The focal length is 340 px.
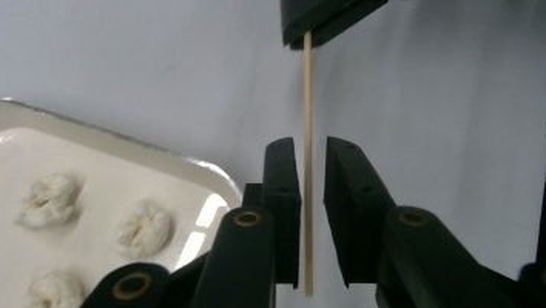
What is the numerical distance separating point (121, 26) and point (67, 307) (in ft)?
0.453

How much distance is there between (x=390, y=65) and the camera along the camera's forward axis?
0.171m

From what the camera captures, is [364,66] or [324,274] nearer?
[324,274]

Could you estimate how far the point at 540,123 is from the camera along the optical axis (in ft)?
0.530

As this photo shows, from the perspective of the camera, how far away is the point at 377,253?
0.229ft

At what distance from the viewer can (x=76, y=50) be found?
17.7 cm

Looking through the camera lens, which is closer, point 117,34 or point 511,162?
point 511,162

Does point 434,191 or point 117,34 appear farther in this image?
point 117,34

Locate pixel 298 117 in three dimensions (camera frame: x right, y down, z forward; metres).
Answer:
(0.013, -0.018, 0.165)

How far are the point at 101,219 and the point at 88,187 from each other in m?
0.017

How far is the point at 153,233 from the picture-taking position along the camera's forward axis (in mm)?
143

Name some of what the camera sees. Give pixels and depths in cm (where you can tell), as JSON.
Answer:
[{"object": "thin wooden skewer", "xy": [306, 116]}, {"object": "shallow white tray", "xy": [179, 165], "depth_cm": 14.8}]

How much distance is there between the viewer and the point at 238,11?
181 millimetres

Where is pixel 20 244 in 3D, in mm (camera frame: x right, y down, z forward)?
(-113, 40, 150)

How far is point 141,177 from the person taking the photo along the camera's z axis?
6.14 inches

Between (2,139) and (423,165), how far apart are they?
0.203 meters

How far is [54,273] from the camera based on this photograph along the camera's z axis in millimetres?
140

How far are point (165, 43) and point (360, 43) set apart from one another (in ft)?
0.338
